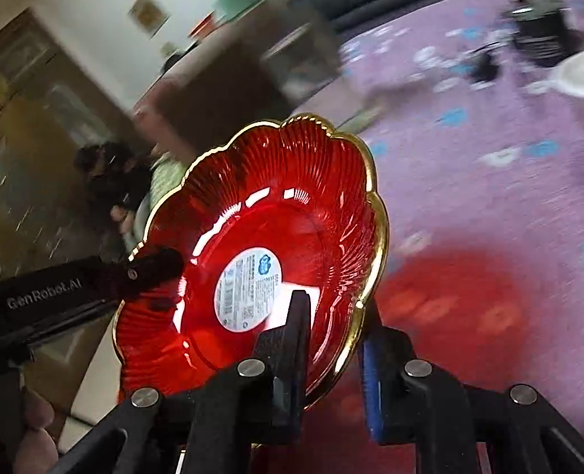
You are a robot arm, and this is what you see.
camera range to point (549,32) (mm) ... 198
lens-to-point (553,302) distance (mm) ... 138
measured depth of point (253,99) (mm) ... 1420
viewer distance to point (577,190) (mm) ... 156
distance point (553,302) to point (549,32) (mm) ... 237
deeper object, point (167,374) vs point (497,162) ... point (497,162)
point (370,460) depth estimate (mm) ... 155
